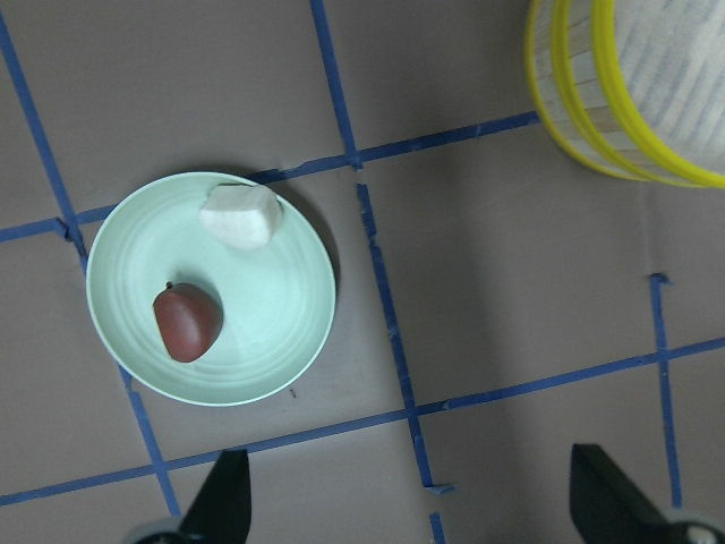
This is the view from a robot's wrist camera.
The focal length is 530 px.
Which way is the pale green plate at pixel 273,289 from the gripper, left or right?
left

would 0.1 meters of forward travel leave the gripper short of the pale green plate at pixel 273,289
yes

